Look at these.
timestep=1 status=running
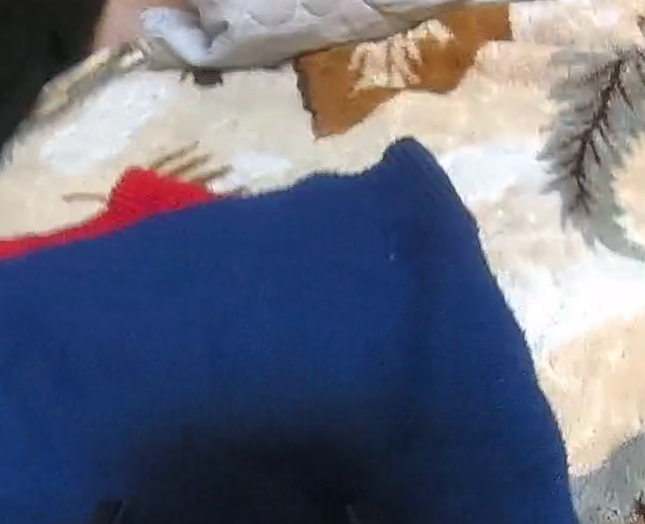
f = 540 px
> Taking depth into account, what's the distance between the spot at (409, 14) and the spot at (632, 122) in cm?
Approximately 12.8 cm.
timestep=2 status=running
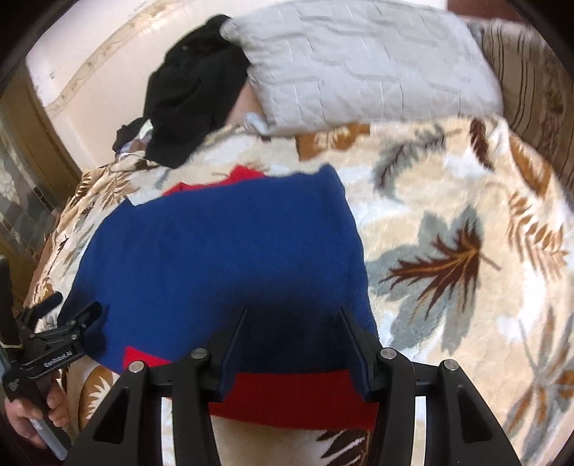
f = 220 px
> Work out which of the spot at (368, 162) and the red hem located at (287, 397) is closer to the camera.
The red hem located at (287, 397).
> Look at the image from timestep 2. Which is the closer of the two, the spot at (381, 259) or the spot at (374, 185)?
The spot at (381, 259).
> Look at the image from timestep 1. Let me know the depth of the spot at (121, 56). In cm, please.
Approximately 40.2 cm.
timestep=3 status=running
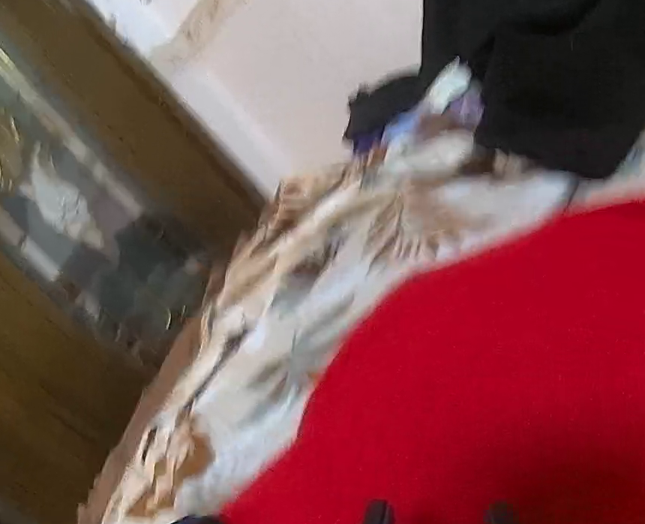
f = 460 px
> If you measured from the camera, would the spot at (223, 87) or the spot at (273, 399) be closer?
The spot at (273, 399).
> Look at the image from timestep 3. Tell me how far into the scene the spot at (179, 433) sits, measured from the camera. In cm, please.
Approximately 43.4 cm.
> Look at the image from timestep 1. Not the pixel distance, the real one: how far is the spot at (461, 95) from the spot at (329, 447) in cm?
Approximately 18.0 cm.
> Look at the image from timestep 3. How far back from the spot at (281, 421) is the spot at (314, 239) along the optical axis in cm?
Approximately 27.0 cm.
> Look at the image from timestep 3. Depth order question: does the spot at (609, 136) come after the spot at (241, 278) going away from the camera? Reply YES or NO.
NO.
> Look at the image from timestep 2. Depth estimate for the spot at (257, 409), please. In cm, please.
Approximately 11.3 cm.
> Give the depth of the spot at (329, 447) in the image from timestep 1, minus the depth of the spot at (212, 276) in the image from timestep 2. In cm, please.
-5.2 cm.
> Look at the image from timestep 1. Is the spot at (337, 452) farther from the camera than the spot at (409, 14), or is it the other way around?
The spot at (409, 14).
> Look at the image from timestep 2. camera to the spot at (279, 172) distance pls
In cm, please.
Approximately 28.8 cm.
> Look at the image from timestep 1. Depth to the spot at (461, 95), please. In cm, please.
Approximately 24.1 cm.
